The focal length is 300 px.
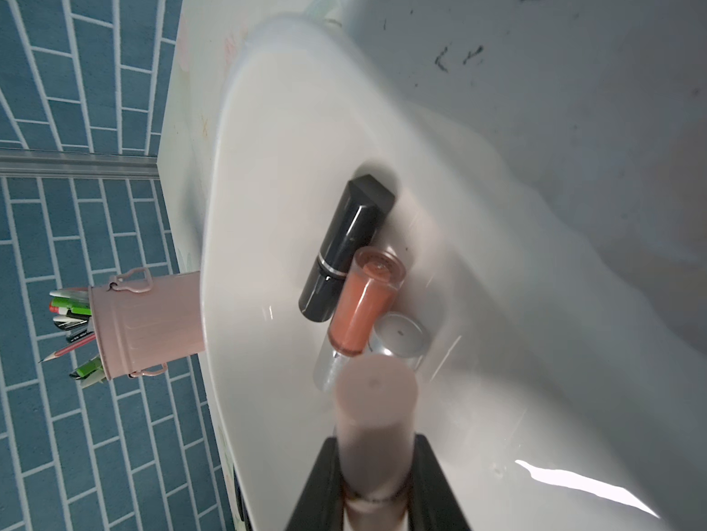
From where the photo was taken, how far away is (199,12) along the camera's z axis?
0.976ft

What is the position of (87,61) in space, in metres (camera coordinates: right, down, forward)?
(-0.341, -0.243, 0.416)

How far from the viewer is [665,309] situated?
0.068 meters

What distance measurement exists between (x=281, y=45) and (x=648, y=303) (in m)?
0.101

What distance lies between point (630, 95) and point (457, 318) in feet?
0.252

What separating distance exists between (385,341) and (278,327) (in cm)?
8.3

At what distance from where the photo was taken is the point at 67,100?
469 millimetres

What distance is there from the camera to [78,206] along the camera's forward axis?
1.950 feet

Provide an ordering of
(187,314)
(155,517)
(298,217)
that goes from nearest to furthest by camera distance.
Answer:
(298,217), (187,314), (155,517)

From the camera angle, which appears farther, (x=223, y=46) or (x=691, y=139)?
(x=223, y=46)

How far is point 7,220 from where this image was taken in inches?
21.24

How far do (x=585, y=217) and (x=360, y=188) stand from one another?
7.5 centimetres

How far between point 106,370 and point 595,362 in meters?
0.382

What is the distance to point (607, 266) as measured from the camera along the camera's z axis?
0.251ft

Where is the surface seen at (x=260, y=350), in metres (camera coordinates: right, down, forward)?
(-0.051, 0.044, 0.171)

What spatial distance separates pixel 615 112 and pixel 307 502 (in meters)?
0.112

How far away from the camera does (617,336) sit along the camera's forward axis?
0.076 metres

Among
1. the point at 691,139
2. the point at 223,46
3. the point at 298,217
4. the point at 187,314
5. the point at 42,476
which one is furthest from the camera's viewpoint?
the point at 42,476

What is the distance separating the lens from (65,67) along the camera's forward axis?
1.375 ft

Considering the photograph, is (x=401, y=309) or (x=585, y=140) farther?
(x=401, y=309)

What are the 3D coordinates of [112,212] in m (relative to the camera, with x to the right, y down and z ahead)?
(-0.468, -0.095, 0.621)

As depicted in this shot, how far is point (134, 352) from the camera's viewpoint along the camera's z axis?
313 mm

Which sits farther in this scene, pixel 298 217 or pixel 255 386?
pixel 255 386
